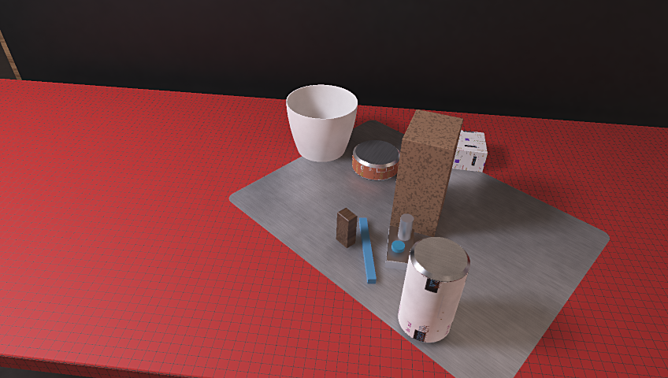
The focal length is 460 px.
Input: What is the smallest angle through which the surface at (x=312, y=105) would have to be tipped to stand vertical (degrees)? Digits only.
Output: 9
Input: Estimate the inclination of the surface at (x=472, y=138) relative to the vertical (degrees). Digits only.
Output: 90
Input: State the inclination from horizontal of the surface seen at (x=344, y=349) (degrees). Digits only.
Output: 0
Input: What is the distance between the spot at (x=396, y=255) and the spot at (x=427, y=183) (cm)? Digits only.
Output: 11
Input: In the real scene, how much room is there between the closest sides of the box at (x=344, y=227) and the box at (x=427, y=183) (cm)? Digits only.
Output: 7
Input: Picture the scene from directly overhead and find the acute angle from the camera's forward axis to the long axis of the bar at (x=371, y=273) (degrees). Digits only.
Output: 4
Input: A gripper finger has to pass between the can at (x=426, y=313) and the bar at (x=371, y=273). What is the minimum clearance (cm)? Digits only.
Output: 5
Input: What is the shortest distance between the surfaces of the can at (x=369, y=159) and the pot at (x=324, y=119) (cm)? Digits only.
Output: 2
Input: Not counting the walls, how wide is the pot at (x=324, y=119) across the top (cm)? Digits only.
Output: 12
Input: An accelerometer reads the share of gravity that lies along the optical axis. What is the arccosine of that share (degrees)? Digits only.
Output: 51
